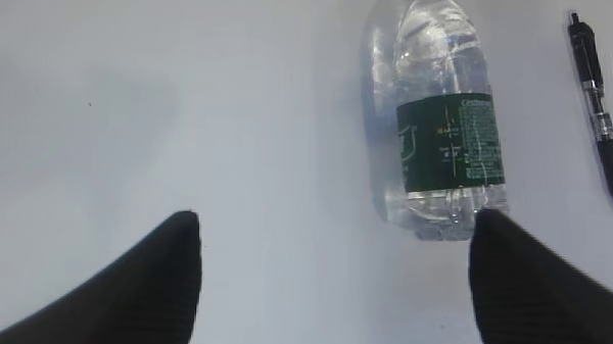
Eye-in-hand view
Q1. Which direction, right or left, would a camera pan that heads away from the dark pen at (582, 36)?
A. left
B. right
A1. A.

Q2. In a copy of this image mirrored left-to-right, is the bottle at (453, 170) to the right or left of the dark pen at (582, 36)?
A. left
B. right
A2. B.

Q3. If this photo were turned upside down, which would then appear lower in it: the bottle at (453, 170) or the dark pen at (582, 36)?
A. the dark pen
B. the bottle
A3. A.

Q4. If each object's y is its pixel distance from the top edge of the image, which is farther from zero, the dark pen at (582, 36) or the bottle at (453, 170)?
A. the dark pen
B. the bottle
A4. B.

